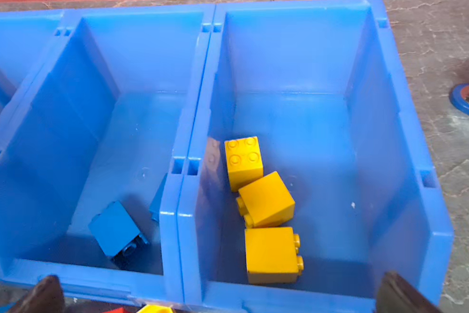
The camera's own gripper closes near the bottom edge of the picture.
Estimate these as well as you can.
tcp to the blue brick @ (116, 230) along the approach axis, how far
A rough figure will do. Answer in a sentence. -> Depth-wise, along the approach, the blue brick @ (116, 230) lies in front of the fingers by 141 millimeters.
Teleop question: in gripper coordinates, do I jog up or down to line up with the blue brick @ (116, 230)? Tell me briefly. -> You'd move down.
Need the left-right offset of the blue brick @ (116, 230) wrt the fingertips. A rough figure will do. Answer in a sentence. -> The sideways correction needed to align the end effector with the blue brick @ (116, 230) is 86 millimeters left.
